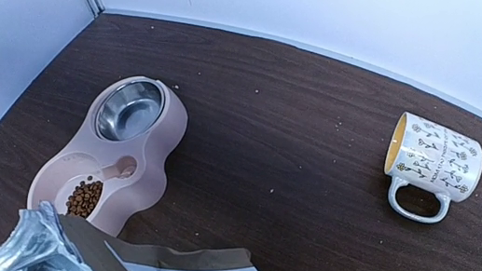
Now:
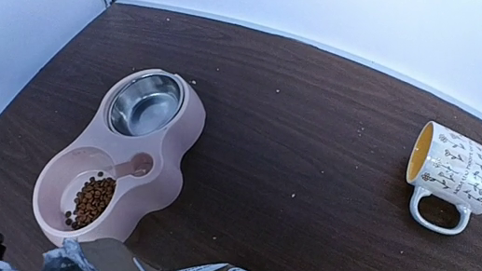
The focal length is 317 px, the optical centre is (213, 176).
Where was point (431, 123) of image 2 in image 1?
[405, 114]
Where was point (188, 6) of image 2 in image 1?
[172, 14]
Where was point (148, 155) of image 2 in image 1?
[132, 157]
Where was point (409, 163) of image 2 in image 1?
[387, 154]
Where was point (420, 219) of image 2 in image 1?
[398, 209]
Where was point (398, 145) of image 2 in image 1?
[376, 138]
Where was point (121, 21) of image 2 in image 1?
[108, 31]
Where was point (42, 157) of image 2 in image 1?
[36, 165]
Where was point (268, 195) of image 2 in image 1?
[247, 191]
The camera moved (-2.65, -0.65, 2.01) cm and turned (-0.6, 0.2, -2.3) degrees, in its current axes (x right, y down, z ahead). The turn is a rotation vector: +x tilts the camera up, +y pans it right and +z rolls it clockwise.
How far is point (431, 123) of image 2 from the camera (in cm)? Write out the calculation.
In image 1: (405, 114)
Lens distortion: too large to triangulate
Estimated depth ≈ 33.6 cm
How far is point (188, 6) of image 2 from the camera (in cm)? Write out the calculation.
In image 1: (172, 14)
Lens distortion: too large to triangulate
Estimated depth ≈ 62.7 cm
